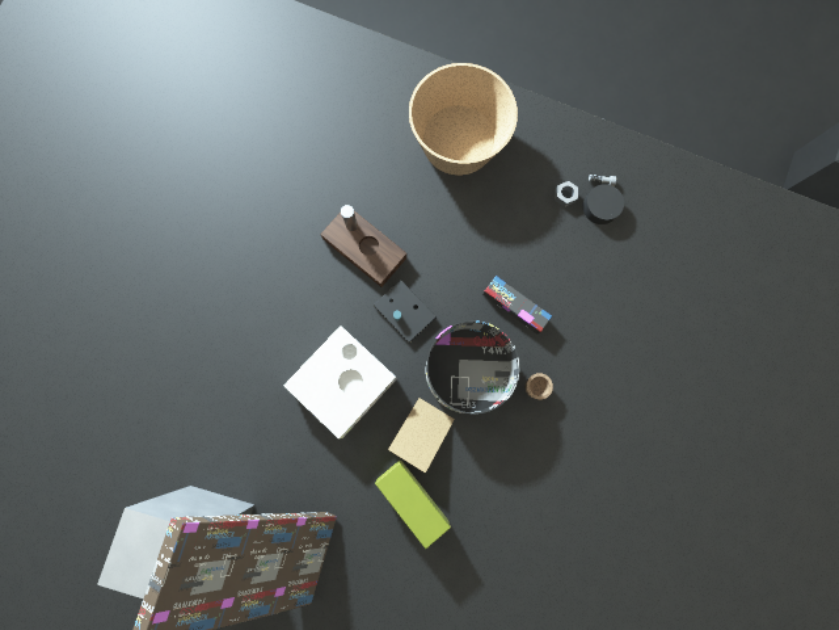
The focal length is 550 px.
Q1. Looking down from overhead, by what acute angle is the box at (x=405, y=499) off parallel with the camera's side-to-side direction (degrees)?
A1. 51 deg

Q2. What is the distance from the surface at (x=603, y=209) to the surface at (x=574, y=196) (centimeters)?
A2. 3.9 centimetres

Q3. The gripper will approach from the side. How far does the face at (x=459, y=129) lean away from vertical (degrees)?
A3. 90 deg

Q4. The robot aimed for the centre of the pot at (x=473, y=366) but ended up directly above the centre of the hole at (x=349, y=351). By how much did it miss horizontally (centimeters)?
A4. 14.0 centimetres

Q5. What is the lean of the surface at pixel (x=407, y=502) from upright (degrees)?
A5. 90 deg

